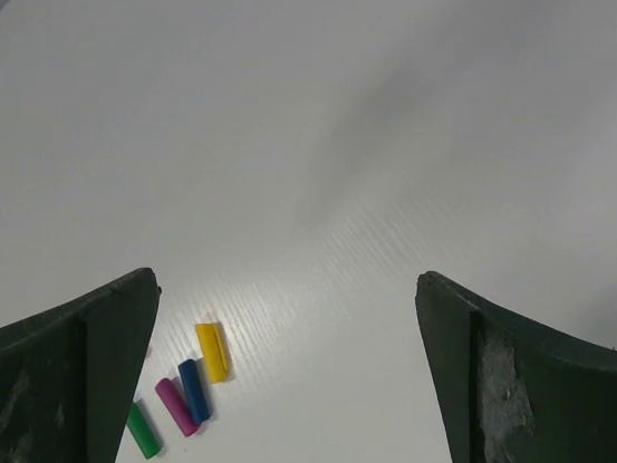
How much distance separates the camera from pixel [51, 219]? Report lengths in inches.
Approximately 15.3 inches.
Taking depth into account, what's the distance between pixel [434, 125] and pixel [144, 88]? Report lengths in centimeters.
My estimate is 24.6 centimeters.
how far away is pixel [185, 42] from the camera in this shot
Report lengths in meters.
Pixel [185, 42] sits about 0.361 meters away.
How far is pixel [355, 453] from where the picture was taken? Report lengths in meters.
It's 0.259 meters away.
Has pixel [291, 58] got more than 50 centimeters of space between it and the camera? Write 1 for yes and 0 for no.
0
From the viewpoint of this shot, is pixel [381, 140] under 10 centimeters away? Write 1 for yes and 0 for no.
0
